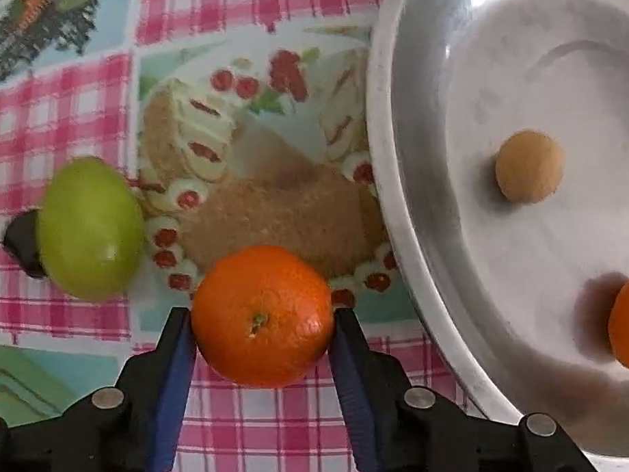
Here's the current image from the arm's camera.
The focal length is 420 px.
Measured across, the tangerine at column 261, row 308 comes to 37 millimetres.
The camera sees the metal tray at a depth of 137 millimetres.
